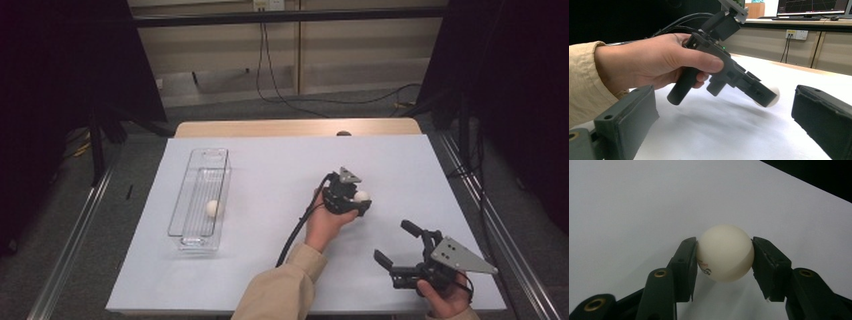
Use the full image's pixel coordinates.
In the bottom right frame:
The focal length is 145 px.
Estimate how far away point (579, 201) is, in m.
0.16
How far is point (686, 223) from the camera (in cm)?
16.4
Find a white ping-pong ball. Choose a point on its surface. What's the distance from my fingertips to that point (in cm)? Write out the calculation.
Where the fingertips would meet: at (723, 249), depth: about 11.4 cm
White ping-pong ball: at (724, 252), depth: about 7.2 cm
Ahead = object depth - fingertip depth = 7.2 - 11.4 = -4.2 cm
Right of the fingertips: about -0.3 cm
Down from the fingertips: about -0.1 cm
Distance = sqrt(ahead^2 + right^2 + down^2) = sqrt((-4.2)^2 + (-0.3)^2 + (-0.1)^2) = 4.2 cm
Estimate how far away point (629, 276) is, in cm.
12.1
